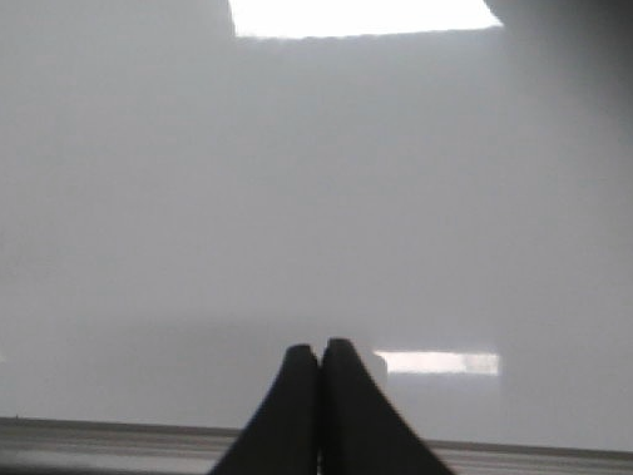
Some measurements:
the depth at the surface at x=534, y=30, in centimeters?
Roughly 26.0 cm.

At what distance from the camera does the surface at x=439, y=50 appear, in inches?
The surface at x=439, y=50 sits about 10.2 in away.

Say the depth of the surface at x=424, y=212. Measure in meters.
0.247 m or so.

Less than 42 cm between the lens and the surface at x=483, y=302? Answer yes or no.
yes

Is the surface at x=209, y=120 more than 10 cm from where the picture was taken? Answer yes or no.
yes

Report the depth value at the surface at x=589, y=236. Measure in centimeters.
Roughly 24.2 cm.

